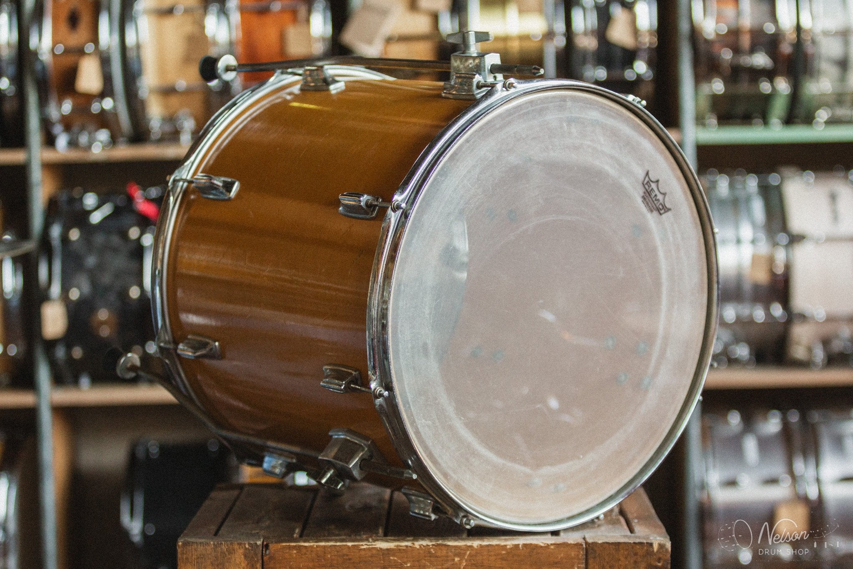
In the real scene, the orange drum shell at pixel (294, 254) and the drum tuning bolt at pixel (347, 381) are separated by 0.14 m, point to point.
From the viewpoint of this photo, the chrome drum hoop at pixel (387, 270) is 1.16 m away.
From the viewpoint of this photo, the drum tuning bolt at pixel (347, 381) is 1.22 m away.
